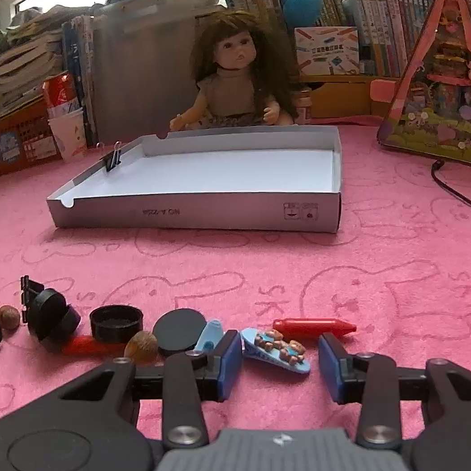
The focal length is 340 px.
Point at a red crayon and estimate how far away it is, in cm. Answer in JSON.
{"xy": [291, 328], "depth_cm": 17.8}
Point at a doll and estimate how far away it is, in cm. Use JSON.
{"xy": [241, 75], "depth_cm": 48.3}
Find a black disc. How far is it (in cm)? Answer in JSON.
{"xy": [179, 330], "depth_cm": 18.2}
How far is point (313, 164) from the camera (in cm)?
39.5
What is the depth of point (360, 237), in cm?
26.2
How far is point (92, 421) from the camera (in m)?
0.054
